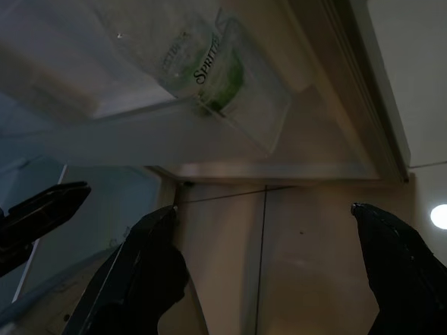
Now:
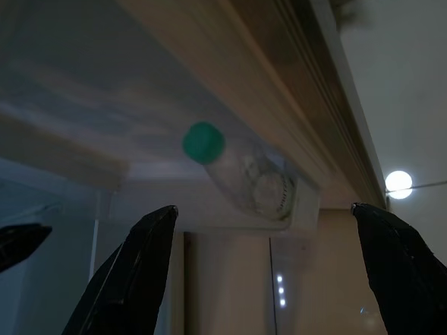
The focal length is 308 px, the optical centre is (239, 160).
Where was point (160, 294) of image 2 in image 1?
on the gripper
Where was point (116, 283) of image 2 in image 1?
on the gripper
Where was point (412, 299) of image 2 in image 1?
on the gripper
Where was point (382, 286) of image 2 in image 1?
on the gripper
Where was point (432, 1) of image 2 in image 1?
out of view
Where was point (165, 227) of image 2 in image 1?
on the gripper
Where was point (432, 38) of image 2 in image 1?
out of view
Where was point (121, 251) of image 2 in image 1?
on the gripper
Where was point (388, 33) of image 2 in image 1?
out of view
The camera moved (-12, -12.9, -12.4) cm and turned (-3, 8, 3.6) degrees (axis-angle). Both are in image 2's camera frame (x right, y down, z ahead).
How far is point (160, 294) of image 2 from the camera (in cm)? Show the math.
Same point in image 1: it moves with the camera, so can't triangulate
Estimated depth ≈ 9.2 cm
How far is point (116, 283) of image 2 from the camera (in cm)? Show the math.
Same point in image 1: it moves with the camera, so can't triangulate
Estimated depth ≈ 7.2 cm
